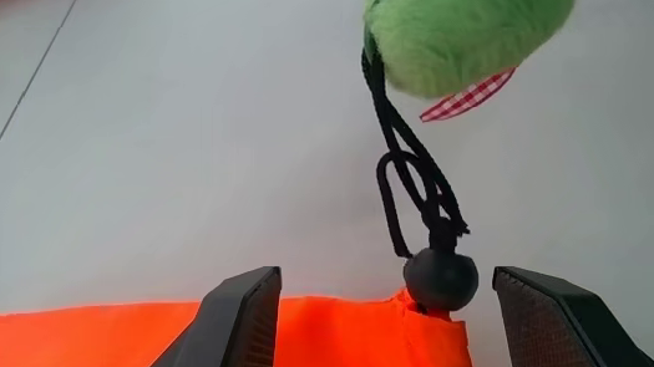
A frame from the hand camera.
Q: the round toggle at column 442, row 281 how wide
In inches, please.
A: 0.6in
